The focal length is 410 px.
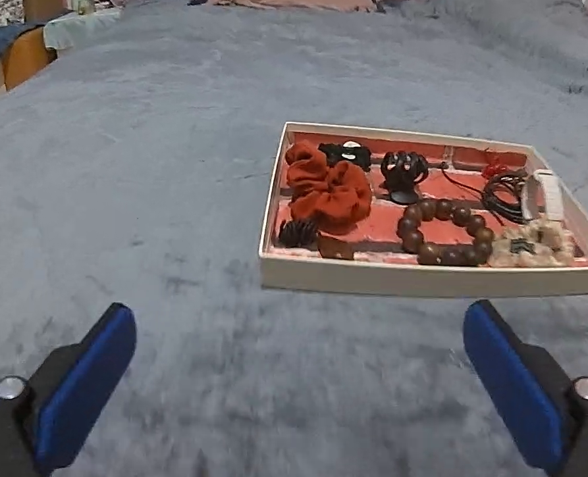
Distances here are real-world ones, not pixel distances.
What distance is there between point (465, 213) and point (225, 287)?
0.239 metres

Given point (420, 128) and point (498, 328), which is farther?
point (420, 128)

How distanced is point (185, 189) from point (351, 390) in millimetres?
267

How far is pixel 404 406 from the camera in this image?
0.773 feet

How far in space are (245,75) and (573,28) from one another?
1.159 meters

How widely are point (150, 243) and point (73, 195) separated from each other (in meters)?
0.128

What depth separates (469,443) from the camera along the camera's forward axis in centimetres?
21.2

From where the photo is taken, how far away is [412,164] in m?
0.401

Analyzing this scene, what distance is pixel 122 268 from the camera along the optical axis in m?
0.317

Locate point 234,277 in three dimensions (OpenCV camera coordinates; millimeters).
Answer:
(-47, 31, 320)

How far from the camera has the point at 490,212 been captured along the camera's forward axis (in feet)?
1.324

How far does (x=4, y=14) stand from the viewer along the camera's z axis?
132.8 cm

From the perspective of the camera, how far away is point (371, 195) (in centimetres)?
41.3

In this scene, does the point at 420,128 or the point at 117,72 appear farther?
the point at 117,72

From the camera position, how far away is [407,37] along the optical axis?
41.46 inches

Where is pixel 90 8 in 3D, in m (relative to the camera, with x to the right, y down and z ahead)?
(-0.998, -1.076, 1.547)

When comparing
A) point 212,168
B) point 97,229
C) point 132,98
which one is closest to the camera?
point 97,229
